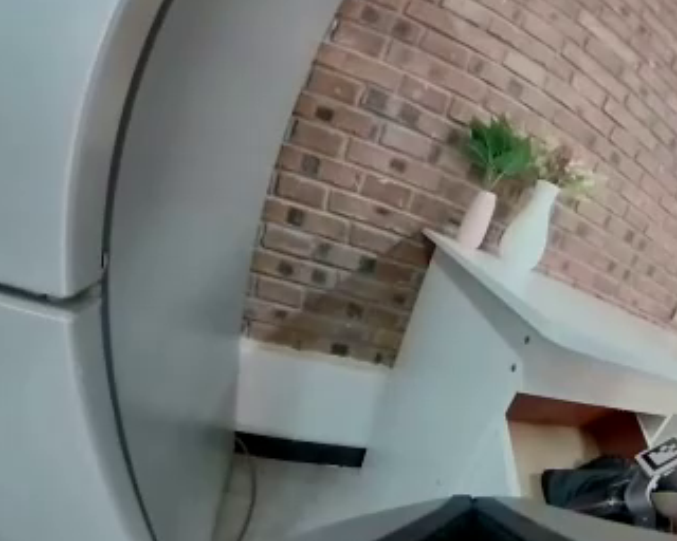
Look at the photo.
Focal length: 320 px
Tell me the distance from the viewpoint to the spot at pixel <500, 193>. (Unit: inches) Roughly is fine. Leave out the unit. 28
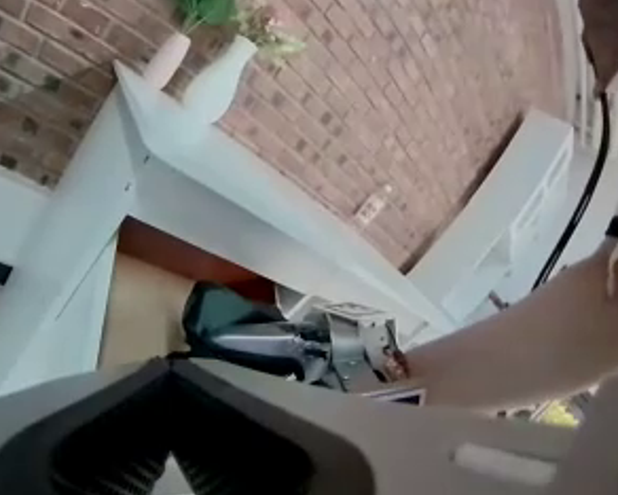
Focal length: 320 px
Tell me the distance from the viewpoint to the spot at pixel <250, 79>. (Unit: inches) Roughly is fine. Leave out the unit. 31
